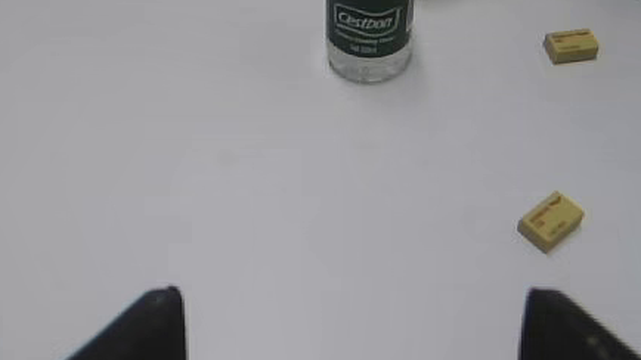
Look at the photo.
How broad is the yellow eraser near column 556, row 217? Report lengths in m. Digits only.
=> 0.021
